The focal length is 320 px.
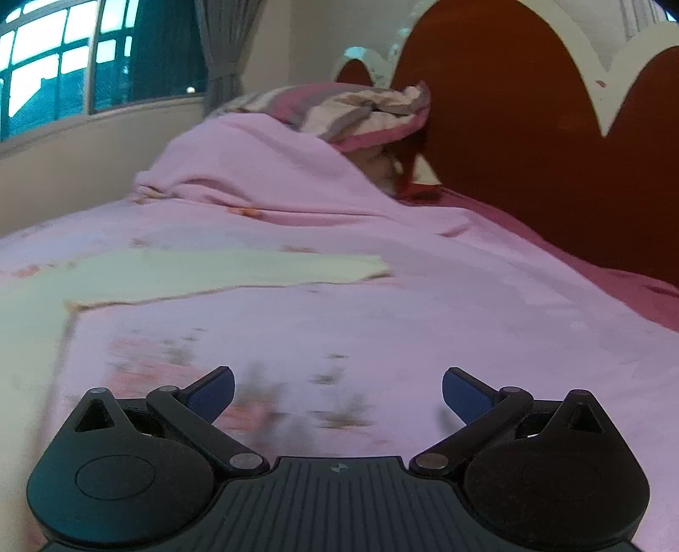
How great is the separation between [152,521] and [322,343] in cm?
21.8

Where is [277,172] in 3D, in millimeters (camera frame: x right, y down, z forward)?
(-117, -221, 536)

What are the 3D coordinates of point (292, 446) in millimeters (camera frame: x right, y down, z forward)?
(-28, 88, 163)

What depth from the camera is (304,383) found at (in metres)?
0.211

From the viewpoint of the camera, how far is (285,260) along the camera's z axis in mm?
389

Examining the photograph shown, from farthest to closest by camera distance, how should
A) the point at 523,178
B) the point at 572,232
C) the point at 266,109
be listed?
the point at 266,109, the point at 523,178, the point at 572,232

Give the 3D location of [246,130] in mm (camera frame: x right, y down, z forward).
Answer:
(-188, -323, 541)

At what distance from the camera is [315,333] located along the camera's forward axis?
0.862 feet

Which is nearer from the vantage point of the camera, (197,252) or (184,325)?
(184,325)

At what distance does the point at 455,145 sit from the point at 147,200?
2.396ft

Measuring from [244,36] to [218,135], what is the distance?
4.566 ft

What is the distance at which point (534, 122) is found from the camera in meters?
0.454

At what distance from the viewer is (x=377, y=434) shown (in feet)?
0.571

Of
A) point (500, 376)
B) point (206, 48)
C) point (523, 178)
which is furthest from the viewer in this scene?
point (206, 48)

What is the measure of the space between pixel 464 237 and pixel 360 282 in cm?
23.2

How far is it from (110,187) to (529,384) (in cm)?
191.5

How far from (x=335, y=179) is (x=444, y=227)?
21.5 centimetres

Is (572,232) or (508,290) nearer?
(508,290)

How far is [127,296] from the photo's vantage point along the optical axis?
0.933ft

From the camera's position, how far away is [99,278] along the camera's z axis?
0.315 m

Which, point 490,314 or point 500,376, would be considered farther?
point 490,314

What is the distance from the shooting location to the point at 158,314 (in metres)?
0.266

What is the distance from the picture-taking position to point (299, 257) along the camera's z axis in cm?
39.9
